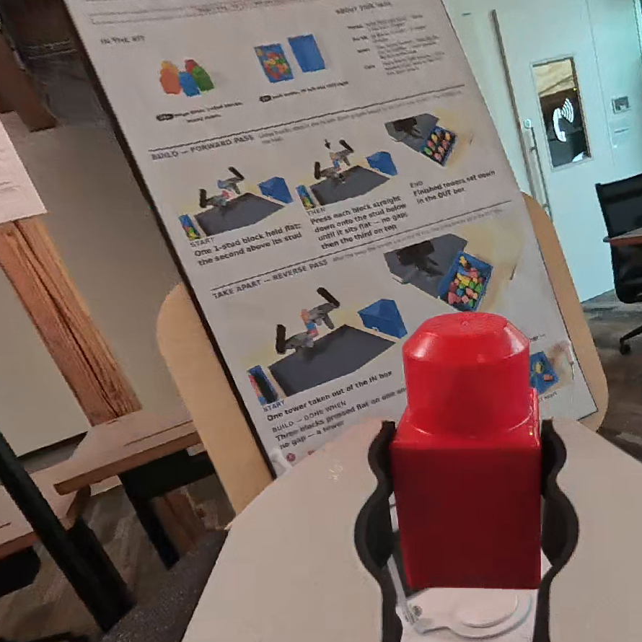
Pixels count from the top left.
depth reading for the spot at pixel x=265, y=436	451 mm.
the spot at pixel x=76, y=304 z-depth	2572 mm.
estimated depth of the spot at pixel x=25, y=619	2710 mm.
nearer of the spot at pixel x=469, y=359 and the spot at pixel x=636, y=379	The spot at pixel x=469, y=359.
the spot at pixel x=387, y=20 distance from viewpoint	551 mm.
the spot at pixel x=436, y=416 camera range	113 mm.
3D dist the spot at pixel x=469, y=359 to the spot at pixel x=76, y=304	2624 mm.
